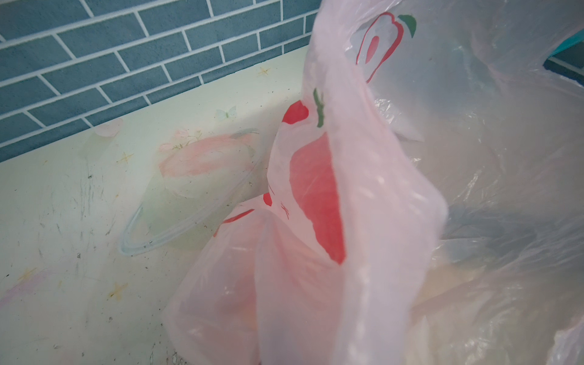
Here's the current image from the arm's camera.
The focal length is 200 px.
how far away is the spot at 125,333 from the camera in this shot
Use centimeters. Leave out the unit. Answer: 23.5
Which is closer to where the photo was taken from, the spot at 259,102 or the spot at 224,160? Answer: spot at 224,160
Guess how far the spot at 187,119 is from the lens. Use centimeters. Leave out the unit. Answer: 39.7
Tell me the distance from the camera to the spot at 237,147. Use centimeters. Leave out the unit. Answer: 35.7
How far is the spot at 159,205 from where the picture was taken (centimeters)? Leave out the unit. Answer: 31.2
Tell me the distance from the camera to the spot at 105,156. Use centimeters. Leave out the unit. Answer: 36.5
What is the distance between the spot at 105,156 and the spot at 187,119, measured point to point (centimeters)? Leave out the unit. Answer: 15.2
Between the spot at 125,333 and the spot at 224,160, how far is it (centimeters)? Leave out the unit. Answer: 24.7
